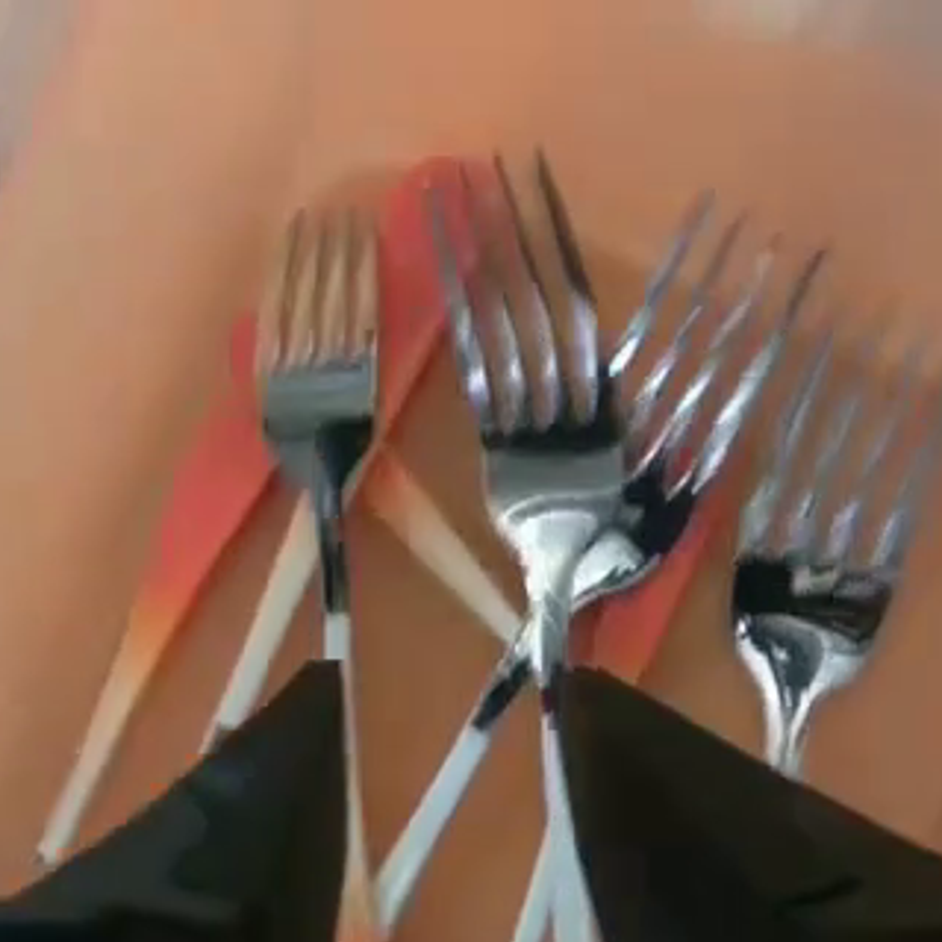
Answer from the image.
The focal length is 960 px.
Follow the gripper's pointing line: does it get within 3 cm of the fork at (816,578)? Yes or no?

No

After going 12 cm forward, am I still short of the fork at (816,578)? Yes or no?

No

